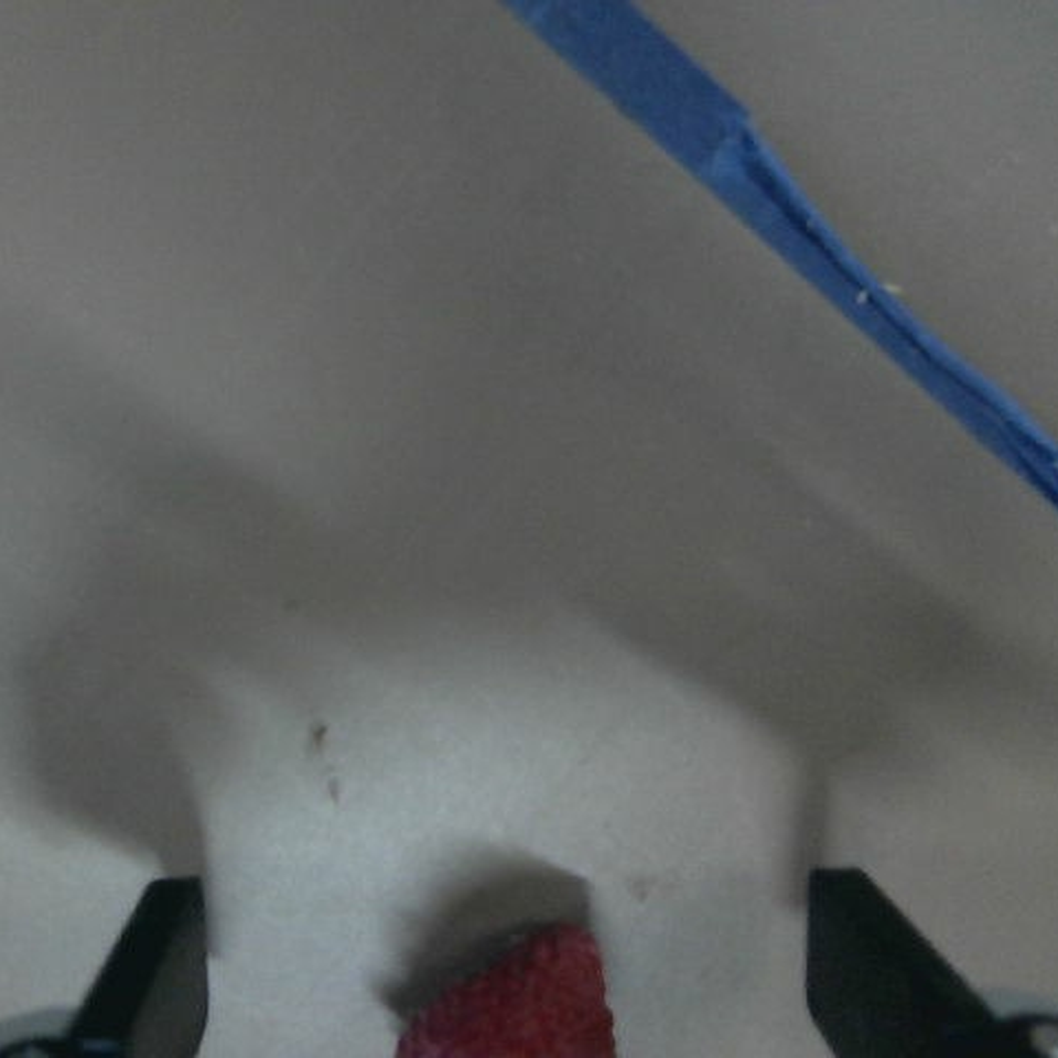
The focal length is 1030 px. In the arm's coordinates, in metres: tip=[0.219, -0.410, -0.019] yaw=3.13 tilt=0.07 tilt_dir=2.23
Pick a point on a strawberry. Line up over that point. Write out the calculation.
Strawberry: at (534, 1003)
Going straight down, the gripper lands at: (500, 901)
Error right in the image ≈ 0.001 m
Error up in the image ≈ 0.000 m
Image right, in the arm's axes = (cos(yaw), sin(yaw)) = (cos(3.13), sin(3.13)) = (-1.000, 0.012)
Image up, in the arm's axes = (-sin(yaw), cos(yaw)) = (-0.012, -1.000)
Move = error right × image right + error up × image up = 0.001 × (-1.000, 0.012) + 0.000 × (-0.012, -1.000) = (-0.001, 0.000) m
Target = tip + move = (0.219, -0.410) + (-0.001, 0.000) = (0.218, -0.410) m
Length of the move = √((-0.001)² + 0.000²) = 0.001 m
Lined up before the move (within 0.02 m)? 0.001 < 0.02, so yes
